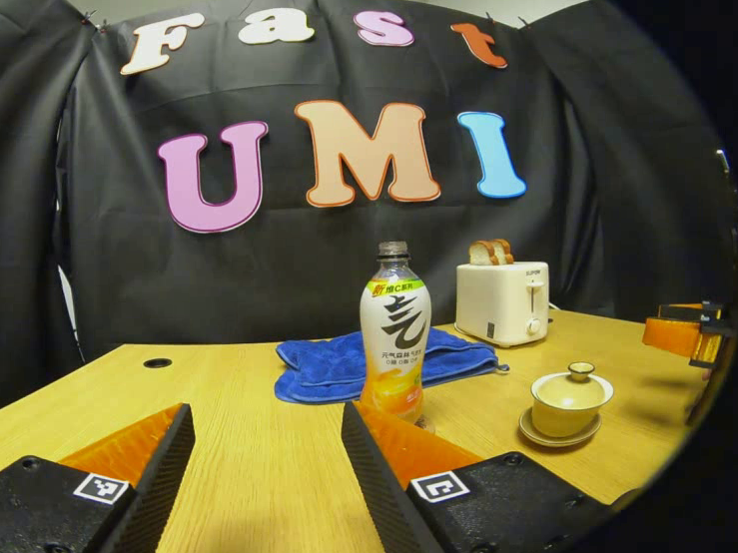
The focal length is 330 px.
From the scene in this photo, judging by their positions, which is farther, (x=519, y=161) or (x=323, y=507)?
(x=519, y=161)

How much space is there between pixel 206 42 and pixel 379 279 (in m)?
0.965

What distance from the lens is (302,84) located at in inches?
26.78

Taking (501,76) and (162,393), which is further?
(501,76)

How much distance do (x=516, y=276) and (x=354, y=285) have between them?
368 millimetres

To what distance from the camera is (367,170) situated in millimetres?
733

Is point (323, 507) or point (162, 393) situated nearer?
point (323, 507)

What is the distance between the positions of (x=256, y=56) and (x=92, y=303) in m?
0.869

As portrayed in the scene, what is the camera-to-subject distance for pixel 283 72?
26.21 inches

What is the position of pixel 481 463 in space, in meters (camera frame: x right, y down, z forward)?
(0.042, 0.065, 0.082)

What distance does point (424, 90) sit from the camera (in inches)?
31.01

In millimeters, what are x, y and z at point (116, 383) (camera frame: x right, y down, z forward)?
(-359, 193, 340)

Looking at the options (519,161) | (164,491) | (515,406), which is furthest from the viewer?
(519,161)

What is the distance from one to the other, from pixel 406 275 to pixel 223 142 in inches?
25.32

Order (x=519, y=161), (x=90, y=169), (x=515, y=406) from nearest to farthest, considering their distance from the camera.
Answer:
(x=515, y=406) → (x=90, y=169) → (x=519, y=161)

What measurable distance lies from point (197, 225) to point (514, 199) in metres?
0.887

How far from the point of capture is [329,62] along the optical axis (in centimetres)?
69.6

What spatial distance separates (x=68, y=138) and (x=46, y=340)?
61.4 centimetres

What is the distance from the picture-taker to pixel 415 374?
0.275 m

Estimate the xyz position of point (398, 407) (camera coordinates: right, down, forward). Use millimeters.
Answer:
(34, 132, 269)

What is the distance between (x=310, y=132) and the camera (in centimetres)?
69.1

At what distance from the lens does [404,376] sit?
0.881 feet

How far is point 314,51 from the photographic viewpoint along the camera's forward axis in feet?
2.247
